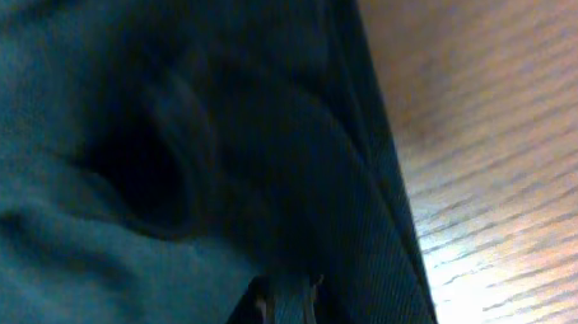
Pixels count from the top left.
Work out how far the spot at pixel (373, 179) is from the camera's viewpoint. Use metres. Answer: 0.101 metres, roughly.
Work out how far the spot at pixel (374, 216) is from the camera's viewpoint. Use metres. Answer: 0.104 metres, roughly.
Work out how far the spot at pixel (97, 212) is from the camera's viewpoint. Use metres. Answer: 0.108 metres, roughly.
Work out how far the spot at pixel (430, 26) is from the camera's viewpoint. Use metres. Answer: 0.090 metres, roughly.
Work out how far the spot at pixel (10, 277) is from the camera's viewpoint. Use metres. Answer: 0.118 metres, roughly.
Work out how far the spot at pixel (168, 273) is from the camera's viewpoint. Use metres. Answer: 0.112 metres, roughly.
